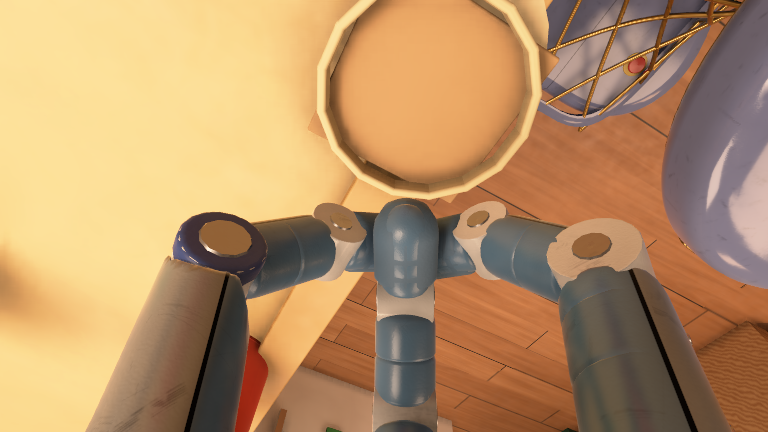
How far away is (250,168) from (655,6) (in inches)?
34.95

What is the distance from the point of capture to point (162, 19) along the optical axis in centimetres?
20.8

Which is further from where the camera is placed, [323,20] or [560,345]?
[560,345]

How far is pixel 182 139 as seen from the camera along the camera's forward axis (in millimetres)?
246

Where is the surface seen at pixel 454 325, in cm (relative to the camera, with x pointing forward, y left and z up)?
(165.3, -30.3, -47.0)

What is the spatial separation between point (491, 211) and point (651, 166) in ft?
4.548

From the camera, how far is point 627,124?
1148 millimetres

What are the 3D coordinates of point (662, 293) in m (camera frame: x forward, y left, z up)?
(0.066, -0.048, -0.013)

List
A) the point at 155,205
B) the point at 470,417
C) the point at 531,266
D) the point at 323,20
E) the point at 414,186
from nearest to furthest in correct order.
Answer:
the point at 531,266 → the point at 323,20 → the point at 414,186 → the point at 155,205 → the point at 470,417

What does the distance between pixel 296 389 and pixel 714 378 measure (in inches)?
69.21

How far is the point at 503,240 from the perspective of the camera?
0.310ft

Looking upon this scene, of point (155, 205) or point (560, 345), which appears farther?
point (560, 345)

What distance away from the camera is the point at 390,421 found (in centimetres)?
10.4

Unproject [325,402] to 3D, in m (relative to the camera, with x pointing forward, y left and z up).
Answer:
(1.778, 0.270, -0.861)

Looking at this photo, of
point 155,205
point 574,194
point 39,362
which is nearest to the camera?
point 155,205

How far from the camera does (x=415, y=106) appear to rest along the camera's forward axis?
0.698 feet

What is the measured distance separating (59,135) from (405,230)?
26.8 cm

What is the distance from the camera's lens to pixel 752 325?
1533 millimetres

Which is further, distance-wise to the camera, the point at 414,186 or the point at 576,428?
the point at 576,428

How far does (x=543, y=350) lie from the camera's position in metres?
1.713

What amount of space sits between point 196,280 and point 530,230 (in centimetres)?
7.2

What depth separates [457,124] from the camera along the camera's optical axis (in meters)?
0.217

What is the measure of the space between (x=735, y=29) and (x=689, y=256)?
4.557ft
